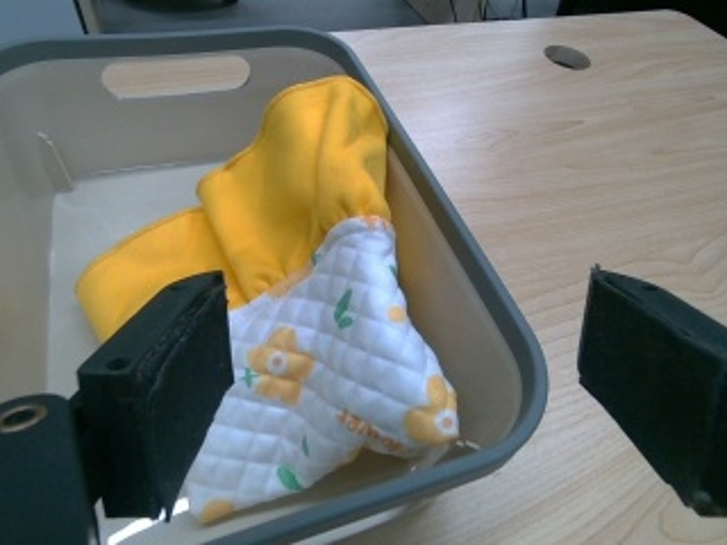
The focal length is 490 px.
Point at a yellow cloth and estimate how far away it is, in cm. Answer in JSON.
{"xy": [303, 182], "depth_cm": 20.9}
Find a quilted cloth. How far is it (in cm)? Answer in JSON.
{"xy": [341, 391], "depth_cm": 17.6}
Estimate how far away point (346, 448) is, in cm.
17.7
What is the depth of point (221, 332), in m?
0.092
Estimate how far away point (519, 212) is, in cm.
34.5
